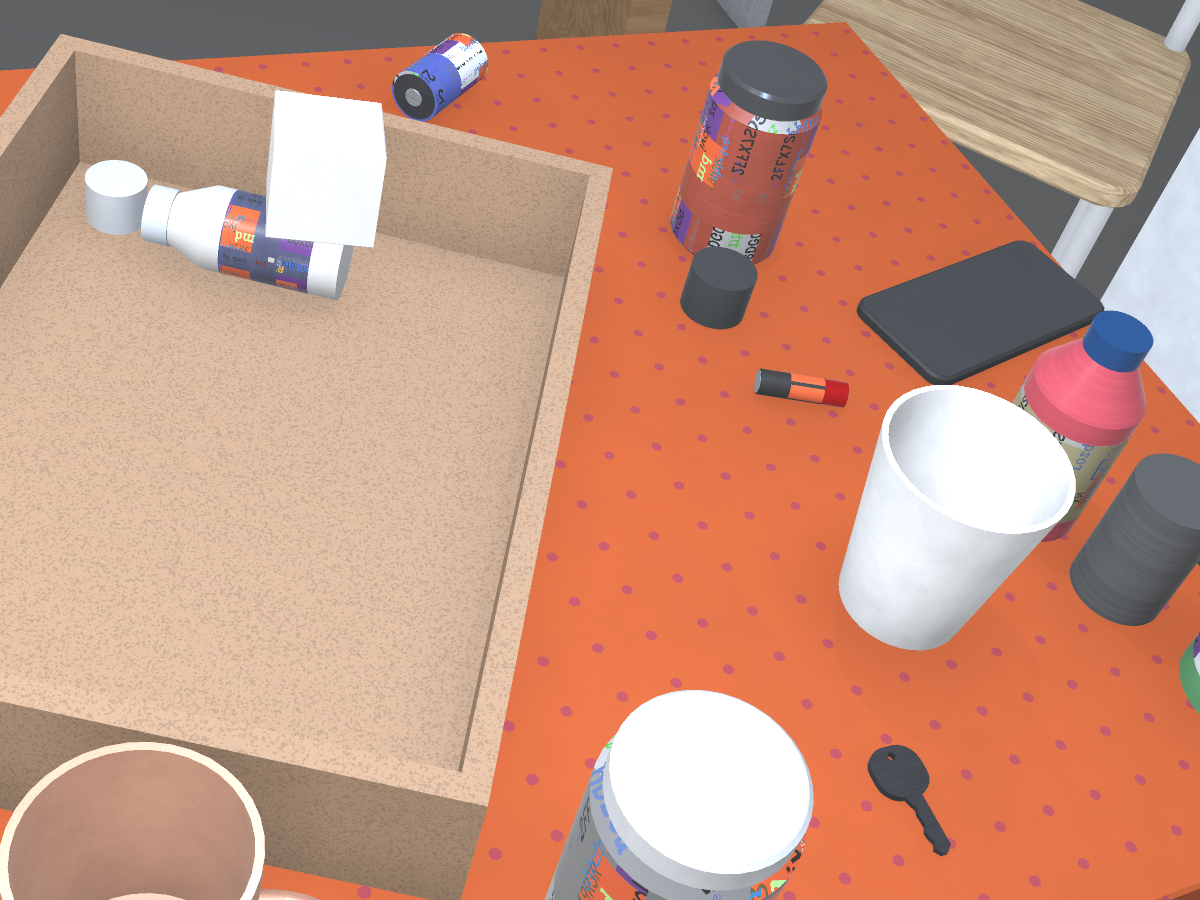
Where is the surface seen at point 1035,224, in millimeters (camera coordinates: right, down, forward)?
(705, -365, 2485)

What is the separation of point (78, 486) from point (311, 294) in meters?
0.17

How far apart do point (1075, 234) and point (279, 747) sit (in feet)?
4.78

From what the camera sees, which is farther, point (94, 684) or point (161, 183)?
point (161, 183)

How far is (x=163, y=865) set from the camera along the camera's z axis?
0.56 metres

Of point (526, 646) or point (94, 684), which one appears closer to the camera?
point (94, 684)

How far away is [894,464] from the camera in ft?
2.20

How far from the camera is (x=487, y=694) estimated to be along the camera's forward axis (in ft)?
1.90

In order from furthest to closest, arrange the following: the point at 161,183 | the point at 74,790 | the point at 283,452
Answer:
the point at 161,183, the point at 283,452, the point at 74,790

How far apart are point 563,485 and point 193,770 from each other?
0.966 ft

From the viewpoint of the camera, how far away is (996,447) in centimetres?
72.6

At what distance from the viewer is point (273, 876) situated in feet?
1.94

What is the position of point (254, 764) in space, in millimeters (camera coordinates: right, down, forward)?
(-123, 112, 545)

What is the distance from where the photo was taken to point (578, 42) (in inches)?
41.40

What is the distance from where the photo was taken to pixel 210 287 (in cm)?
80.6

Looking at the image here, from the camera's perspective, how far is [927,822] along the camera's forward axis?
2.187 feet

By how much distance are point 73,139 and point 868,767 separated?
1.747ft
